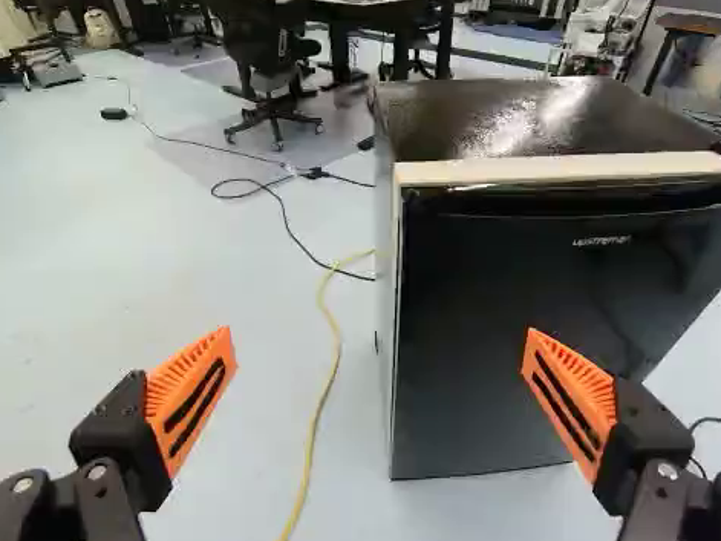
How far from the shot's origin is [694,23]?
2.087m

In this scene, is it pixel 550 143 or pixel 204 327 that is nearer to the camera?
pixel 550 143

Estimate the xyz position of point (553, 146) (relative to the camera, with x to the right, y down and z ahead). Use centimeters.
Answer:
(24.8, -15.9, 45.2)

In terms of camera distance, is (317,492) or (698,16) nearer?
(317,492)

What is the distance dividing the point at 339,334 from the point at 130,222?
1.207 metres

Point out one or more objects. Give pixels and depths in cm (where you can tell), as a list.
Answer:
- fridge [548,322]: 50.7 cm
- pale strip [571,169]: 40.6 cm
- yellow cable [309,452]

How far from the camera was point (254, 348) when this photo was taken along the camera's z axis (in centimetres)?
118.5

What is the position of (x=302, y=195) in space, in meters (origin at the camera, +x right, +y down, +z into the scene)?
(-0.295, -0.383, 1.876)

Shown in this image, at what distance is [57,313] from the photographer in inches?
52.44

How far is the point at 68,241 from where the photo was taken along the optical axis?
1.653 m

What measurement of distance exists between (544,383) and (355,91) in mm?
3441

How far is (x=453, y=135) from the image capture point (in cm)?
48.5

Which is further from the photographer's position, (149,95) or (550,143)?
(149,95)

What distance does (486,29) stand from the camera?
472.3 cm

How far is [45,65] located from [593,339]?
16.542 feet

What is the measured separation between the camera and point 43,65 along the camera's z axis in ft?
11.754

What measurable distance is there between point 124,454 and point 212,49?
208.89 inches

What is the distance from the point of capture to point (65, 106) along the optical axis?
3.027 m
